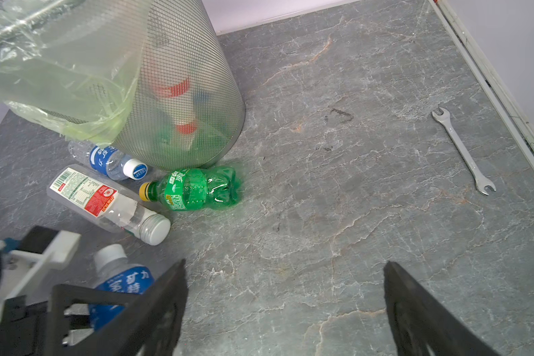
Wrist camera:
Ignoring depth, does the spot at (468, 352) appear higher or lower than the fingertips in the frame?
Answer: Lower.
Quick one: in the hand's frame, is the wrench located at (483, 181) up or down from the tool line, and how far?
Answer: 9.0 centimeters down.
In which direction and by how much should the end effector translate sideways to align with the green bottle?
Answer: 14.0 centimeters to the left.
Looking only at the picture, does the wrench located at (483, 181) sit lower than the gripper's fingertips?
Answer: No.
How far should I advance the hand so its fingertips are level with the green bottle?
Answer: ~21.0 centimeters.
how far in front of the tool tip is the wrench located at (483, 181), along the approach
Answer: ~19.9 centimeters.
